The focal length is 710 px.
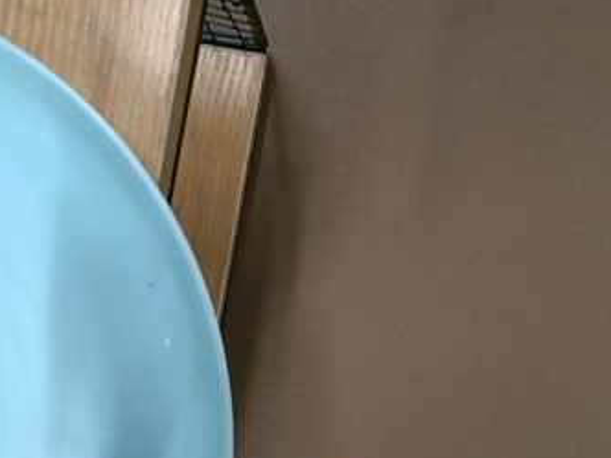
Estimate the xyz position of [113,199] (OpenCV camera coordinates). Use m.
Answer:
(-0.040, -0.006, 0.145)

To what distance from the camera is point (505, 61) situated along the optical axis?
313 mm

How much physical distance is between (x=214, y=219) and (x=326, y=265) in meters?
0.058

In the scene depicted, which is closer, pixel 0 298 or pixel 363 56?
pixel 0 298

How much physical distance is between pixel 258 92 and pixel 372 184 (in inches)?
2.60

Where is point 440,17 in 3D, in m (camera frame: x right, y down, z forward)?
(0.058, -0.091, 0.314)

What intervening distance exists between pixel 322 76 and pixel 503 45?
3.08 inches

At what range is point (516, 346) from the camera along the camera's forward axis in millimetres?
317

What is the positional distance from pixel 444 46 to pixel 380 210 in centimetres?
7.6

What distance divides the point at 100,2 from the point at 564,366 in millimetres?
251

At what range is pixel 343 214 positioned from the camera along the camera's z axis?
0.316m

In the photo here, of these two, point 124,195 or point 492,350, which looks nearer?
point 124,195

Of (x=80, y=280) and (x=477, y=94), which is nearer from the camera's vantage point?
(x=80, y=280)

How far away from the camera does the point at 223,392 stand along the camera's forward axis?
141 millimetres

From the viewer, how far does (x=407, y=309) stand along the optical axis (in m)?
0.318

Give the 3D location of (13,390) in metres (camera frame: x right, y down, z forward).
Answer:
(-0.065, 0.036, 0.154)

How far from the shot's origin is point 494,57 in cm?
31.3

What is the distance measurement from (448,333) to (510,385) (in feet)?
0.117

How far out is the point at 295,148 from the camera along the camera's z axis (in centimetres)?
31.5

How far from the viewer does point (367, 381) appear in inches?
12.53

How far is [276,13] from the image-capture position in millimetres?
314
